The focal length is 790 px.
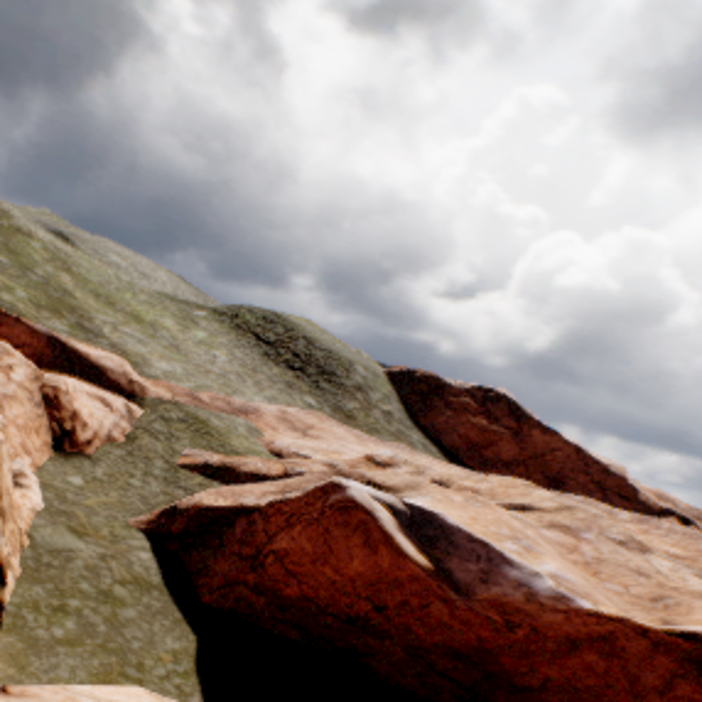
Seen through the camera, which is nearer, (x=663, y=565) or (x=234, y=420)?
(x=663, y=565)

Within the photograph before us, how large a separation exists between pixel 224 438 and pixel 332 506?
15.7m

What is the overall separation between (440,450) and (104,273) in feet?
103

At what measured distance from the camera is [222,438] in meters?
37.4

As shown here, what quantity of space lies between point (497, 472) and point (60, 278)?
38.5 m

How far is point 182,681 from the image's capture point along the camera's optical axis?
19.3 meters

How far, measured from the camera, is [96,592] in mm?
21182

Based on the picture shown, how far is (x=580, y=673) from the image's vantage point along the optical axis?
2259 cm

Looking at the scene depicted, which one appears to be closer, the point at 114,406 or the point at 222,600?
the point at 222,600

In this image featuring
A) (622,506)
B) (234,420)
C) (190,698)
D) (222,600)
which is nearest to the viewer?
(190,698)

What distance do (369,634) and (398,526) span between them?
3.63 meters

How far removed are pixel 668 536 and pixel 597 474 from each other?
19.0m

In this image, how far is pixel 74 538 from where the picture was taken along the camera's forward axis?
23480 mm

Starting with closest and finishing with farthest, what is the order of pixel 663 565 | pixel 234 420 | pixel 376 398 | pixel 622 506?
pixel 663 565
pixel 234 420
pixel 376 398
pixel 622 506

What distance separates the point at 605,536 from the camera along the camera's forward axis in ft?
108

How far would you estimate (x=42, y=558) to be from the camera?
70.8ft

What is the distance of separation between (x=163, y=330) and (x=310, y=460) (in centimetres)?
2345

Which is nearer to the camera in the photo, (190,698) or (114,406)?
(190,698)

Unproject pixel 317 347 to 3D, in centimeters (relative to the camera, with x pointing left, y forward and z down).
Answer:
(315, 6741, -1)

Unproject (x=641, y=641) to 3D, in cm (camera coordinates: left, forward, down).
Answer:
(-761, 2196, 790)

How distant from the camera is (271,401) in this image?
2127 inches

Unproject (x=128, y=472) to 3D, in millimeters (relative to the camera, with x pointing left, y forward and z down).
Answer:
(8964, 30393, 4858)

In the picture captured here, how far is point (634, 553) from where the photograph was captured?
1291 inches
